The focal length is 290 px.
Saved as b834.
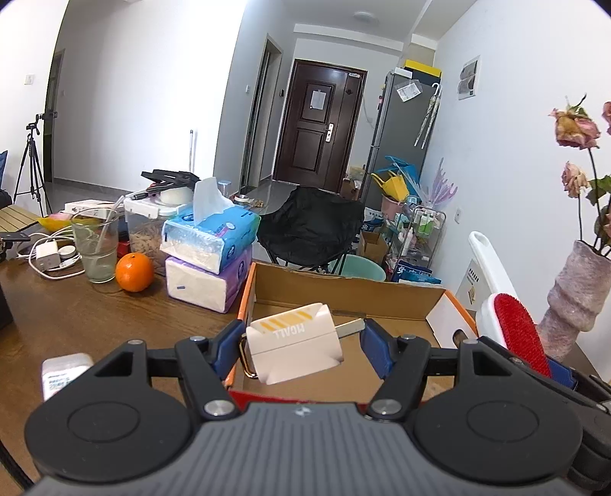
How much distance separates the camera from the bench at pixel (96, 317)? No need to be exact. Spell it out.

Thirty-two centimetres

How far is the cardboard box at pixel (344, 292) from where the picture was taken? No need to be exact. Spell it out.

Forty-four centimetres

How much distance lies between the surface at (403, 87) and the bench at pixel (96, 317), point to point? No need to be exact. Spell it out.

Three hundred centimetres

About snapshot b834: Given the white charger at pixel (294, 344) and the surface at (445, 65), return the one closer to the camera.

The white charger at pixel (294, 344)

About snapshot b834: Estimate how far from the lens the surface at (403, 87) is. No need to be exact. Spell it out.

Two hundred thirty-seven centimetres

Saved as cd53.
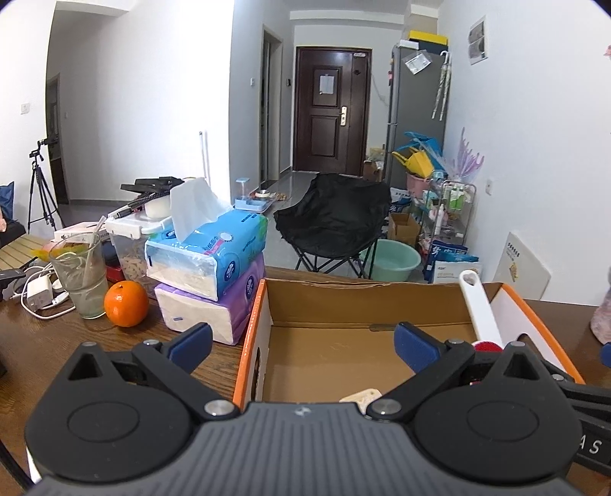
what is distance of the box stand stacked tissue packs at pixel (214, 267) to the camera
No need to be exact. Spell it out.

Twenty-seven centimetres

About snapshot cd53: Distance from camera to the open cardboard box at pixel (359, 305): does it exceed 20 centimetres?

Yep

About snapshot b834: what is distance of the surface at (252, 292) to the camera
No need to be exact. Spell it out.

Thirty-eight centimetres

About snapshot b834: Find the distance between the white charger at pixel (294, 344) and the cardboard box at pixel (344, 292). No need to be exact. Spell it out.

Thirty-one centimetres

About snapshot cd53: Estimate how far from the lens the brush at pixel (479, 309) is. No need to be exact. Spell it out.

Twenty-eight centimetres

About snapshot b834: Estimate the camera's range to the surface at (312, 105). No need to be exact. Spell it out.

Four hundred twelve centimetres

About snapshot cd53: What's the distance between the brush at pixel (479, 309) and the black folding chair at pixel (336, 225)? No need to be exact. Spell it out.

One hundred twenty-eight centimetres

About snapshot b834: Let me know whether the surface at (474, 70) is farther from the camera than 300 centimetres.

Nope

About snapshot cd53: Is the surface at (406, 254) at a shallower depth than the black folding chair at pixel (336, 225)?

Nope

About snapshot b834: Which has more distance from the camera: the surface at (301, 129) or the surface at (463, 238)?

The surface at (301, 129)

